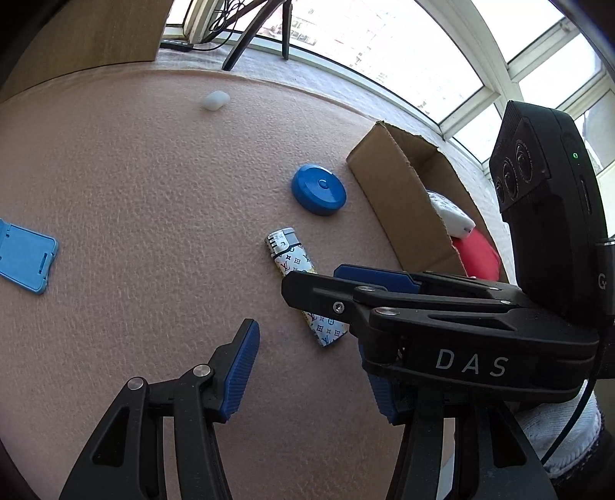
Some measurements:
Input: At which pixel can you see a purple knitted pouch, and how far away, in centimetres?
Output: no purple knitted pouch visible
Input: point (442, 298) further from lens than point (395, 206)
Write 1 for yes and 0 for no.
Output: 0
